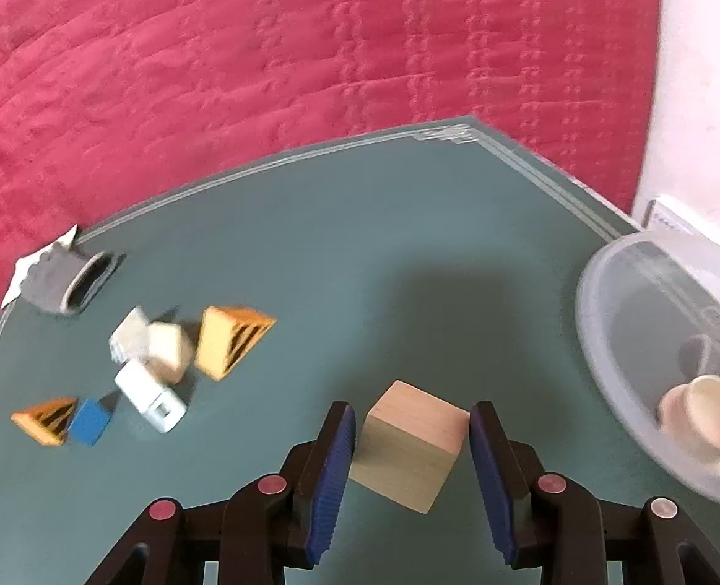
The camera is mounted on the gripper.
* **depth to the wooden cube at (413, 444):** 4.1 in
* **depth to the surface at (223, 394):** 9.0 in
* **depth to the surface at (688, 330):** 7.8 in
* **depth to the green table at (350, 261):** 12.1 in
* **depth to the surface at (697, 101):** 19.5 in
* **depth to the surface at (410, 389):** 4.8 in
